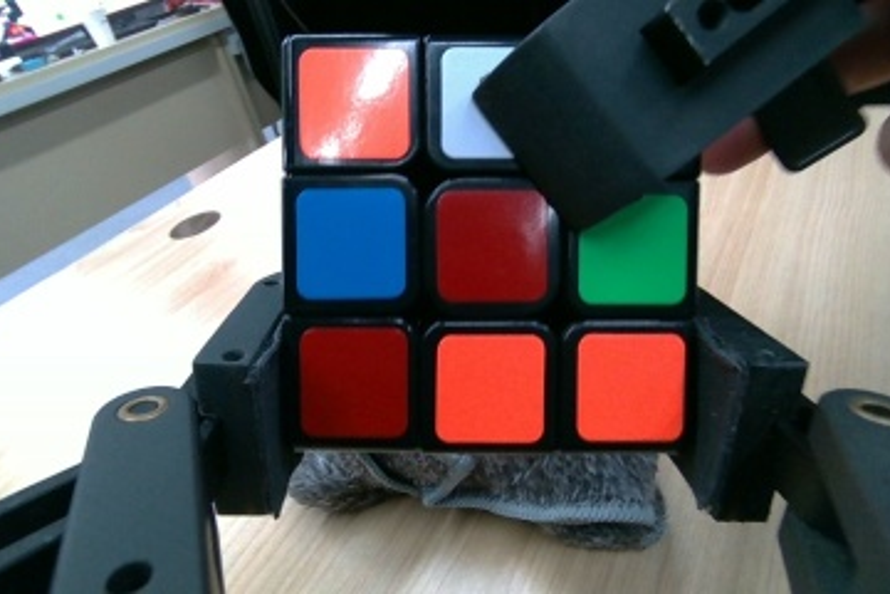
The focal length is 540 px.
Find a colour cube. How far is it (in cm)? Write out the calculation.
Pixel: (485, 330)
Opposite edges: (285, 242), (695, 242)
Size in pixels = 695 − 285 = 410 px
True size ≈ 6.3 cm
Depth = focal length × true size ÷ size in pixels = 540 × 6.3 ÷ 410 = 8.3 cm
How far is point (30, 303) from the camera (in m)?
0.439
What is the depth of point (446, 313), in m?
0.084
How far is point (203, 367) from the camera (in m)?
0.074
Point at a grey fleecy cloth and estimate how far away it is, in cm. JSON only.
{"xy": [587, 496], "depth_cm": 16.1}
